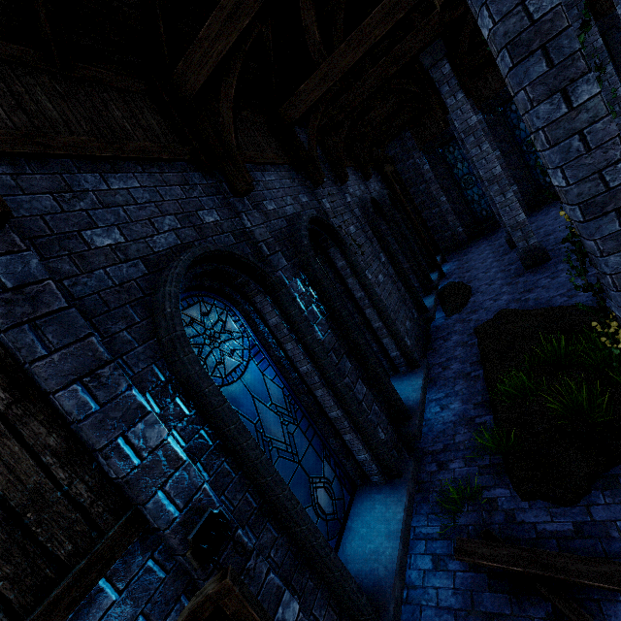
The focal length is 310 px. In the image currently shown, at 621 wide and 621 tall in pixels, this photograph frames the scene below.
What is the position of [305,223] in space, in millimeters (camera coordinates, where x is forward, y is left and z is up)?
(5430, 93, 1519)

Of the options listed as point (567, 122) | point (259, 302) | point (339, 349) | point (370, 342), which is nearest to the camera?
point (567, 122)

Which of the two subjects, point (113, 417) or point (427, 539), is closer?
point (113, 417)

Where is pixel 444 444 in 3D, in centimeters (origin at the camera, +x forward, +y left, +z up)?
(548, -237, -237)

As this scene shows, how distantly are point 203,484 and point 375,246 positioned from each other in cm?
767

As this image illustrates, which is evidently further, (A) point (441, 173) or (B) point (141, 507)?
(A) point (441, 173)

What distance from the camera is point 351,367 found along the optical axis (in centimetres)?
509

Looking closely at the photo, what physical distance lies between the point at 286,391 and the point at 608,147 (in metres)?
4.25

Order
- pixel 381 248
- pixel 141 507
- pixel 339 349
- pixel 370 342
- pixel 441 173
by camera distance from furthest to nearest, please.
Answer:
1. pixel 441 173
2. pixel 381 248
3. pixel 370 342
4. pixel 339 349
5. pixel 141 507

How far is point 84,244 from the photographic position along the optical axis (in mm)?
2617

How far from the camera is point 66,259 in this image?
2.46 metres

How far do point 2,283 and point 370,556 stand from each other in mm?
4459

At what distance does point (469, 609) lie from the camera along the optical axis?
129 inches

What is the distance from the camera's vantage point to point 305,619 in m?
2.72

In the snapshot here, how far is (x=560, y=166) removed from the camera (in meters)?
2.92

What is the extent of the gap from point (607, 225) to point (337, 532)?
15.0ft

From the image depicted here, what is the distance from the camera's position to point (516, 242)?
32.6ft

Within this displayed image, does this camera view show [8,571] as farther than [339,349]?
No

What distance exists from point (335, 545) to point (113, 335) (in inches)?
144

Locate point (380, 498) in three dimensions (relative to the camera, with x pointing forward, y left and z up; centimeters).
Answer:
(437, -99, -264)

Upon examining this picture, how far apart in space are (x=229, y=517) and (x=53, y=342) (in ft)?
6.23

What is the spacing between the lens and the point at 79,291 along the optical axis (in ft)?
7.98

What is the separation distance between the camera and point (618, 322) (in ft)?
11.8
